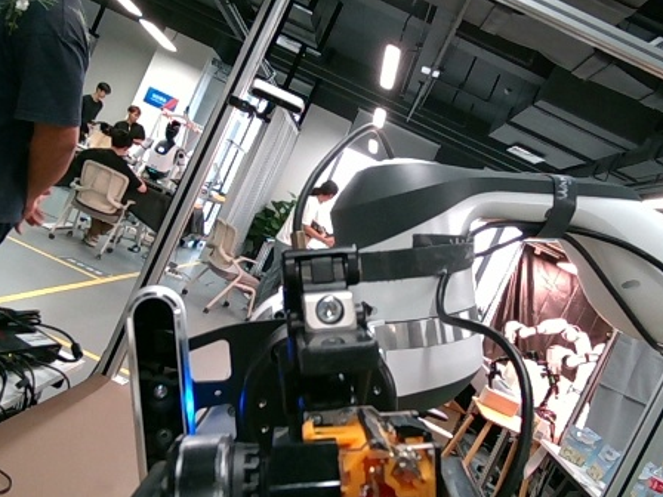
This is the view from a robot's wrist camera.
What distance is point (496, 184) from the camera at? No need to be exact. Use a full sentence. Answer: Point (496, 184) has a depth from the camera of 0.43 meters.
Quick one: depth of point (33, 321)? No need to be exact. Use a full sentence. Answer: In camera coordinates, point (33, 321) has a depth of 1.26 meters.
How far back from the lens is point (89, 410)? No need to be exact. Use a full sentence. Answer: From the viewpoint of this photo, point (89, 410) is 1.15 meters away.
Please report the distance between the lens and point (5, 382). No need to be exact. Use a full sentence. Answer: The z-distance from the camera to point (5, 382) is 1.03 meters.
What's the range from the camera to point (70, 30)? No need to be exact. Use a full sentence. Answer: Along the camera's viewing axis, point (70, 30) is 1.54 meters out.
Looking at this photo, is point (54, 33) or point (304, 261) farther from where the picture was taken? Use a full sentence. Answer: From the camera's viewpoint, the farther of point (54, 33) and point (304, 261) is point (54, 33).
